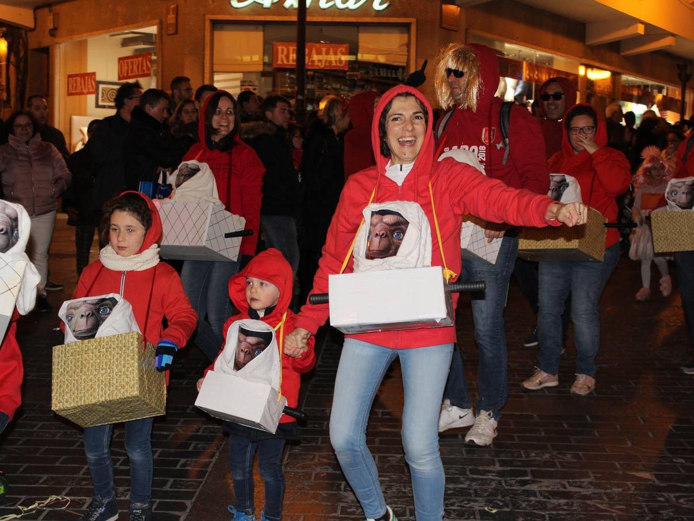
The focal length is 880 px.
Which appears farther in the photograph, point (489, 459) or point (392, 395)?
point (392, 395)

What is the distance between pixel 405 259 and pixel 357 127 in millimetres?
4839

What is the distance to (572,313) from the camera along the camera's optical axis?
692 centimetres

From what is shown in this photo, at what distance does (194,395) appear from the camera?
6966mm

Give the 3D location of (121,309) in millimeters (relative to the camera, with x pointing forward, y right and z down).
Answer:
(4131, -1054, 231)

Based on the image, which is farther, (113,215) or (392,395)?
(392,395)

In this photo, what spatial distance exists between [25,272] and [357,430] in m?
1.56

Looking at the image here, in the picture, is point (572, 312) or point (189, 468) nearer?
point (189, 468)

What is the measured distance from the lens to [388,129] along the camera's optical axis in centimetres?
399

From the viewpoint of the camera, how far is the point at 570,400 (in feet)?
22.5

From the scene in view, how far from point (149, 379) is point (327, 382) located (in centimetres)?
348

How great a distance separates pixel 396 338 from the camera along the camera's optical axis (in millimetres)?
3765

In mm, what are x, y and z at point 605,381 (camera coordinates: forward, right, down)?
(7508, 2195, 1027)

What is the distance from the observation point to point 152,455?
4944 mm

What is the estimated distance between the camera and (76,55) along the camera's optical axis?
82.5 ft

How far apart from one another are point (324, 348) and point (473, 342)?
60.7 inches

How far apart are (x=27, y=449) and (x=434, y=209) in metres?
3.31

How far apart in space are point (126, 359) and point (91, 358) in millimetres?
177

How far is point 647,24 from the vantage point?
27.7 metres

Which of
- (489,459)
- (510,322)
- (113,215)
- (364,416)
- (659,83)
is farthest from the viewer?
(659,83)

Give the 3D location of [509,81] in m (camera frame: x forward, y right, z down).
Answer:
(24.12, 4.42, -4.88)

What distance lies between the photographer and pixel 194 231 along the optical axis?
628 centimetres

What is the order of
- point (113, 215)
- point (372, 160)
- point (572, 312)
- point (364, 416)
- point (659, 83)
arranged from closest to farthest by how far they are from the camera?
1. point (364, 416)
2. point (113, 215)
3. point (572, 312)
4. point (372, 160)
5. point (659, 83)
